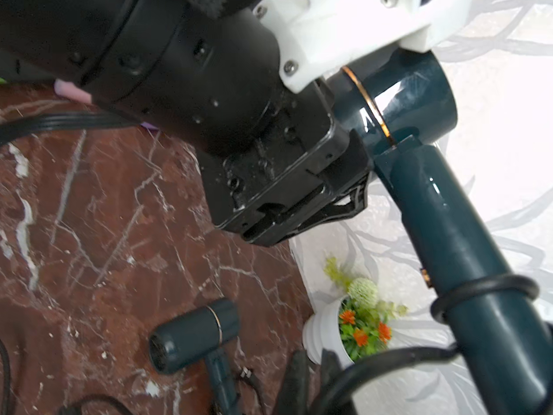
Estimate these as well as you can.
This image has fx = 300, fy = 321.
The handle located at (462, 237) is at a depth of 13 cm.
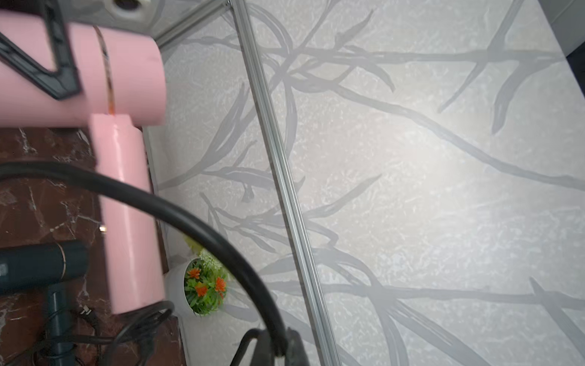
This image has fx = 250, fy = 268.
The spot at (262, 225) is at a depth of 64 cm.
